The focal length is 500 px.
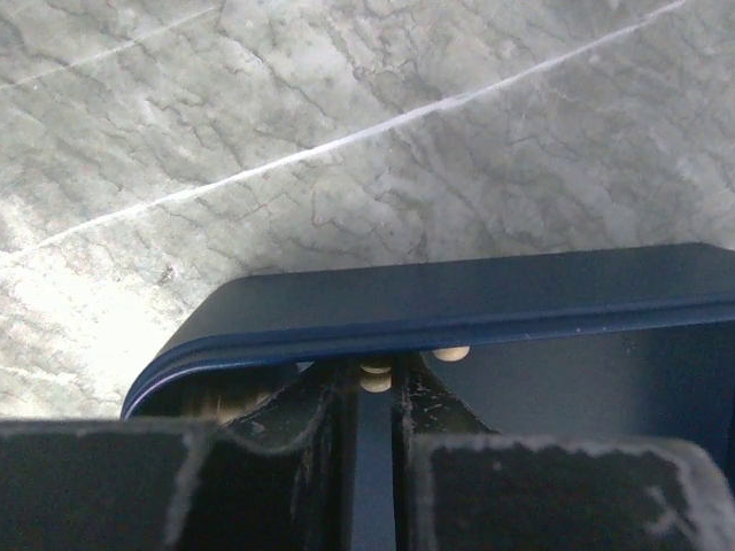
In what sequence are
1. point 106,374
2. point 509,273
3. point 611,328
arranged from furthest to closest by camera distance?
point 106,374
point 509,273
point 611,328

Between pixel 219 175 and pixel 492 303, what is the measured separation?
84 mm

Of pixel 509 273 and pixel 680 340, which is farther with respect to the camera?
pixel 680 340

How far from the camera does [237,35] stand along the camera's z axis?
0.135 m

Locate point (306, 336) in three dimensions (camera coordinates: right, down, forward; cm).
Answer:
(-1.2, 1.2, 10.2)

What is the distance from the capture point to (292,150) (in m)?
0.142

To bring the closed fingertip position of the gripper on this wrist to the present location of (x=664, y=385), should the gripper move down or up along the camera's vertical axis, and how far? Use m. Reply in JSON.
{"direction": "down", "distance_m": 0.020}

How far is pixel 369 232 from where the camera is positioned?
14.9cm

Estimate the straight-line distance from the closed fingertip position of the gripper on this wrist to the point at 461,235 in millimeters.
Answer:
40

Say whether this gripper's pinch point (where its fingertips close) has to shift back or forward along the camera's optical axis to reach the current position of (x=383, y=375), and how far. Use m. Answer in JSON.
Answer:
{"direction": "back", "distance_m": 0.027}

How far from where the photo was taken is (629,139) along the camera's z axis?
0.148 metres

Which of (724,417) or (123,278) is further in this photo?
(724,417)

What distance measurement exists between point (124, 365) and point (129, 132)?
0.068 metres

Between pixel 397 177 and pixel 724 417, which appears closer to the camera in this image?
pixel 397 177

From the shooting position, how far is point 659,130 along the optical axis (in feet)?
0.485

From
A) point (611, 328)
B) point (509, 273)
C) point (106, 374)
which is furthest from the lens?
point (106, 374)

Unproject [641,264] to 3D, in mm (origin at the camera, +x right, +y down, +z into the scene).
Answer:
(78, -3, 136)

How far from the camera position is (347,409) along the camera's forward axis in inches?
3.40

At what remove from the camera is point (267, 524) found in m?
0.047

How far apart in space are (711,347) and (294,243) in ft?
0.478

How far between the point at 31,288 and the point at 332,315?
0.095 meters

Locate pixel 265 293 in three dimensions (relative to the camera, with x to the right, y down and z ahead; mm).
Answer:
(-26, 5, 130)

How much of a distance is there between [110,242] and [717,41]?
0.621 feet

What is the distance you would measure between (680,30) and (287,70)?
117 mm

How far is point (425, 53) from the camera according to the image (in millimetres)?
139

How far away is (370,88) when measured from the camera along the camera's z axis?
0.140 metres

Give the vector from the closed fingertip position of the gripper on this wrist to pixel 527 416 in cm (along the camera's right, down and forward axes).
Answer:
(5.1, 2.9, 1.6)
